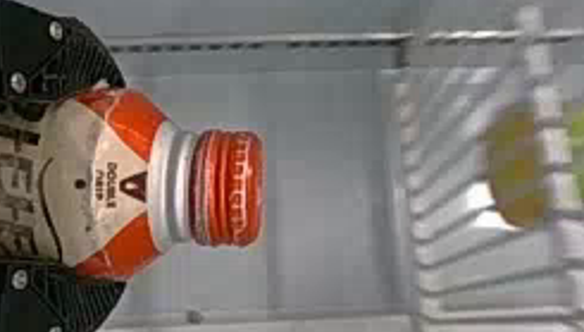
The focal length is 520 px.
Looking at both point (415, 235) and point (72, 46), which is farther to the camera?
point (415, 235)

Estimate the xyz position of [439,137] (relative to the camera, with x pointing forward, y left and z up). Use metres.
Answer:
(0.297, -0.084, 0.016)

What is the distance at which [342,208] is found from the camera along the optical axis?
0.375m

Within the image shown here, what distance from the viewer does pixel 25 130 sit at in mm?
147

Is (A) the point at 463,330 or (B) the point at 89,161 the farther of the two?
(A) the point at 463,330

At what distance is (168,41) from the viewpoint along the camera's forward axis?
35.4cm

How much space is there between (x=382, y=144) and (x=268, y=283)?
13.3 centimetres

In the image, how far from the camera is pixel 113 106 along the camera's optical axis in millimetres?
151

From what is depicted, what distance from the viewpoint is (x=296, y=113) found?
1.282ft

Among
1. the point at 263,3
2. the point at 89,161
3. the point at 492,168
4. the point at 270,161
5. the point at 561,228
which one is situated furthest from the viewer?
the point at 270,161

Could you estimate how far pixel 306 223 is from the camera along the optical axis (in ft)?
1.216

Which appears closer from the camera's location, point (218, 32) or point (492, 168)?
point (492, 168)

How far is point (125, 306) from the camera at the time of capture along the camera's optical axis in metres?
0.346

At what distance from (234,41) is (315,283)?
0.176m

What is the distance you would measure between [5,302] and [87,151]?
4.4cm

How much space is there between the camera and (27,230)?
147mm

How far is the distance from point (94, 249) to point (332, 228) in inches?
9.46

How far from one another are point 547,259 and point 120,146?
0.311m

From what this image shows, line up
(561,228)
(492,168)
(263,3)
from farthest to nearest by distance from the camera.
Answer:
(263,3), (492,168), (561,228)

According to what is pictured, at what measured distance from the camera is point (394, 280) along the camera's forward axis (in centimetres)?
36.4

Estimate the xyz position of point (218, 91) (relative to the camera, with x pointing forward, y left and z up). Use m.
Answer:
(0.390, 0.056, 0.055)

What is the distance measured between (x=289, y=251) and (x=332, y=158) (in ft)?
0.248

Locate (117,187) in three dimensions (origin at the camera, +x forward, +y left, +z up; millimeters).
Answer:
(145, 49, -6)
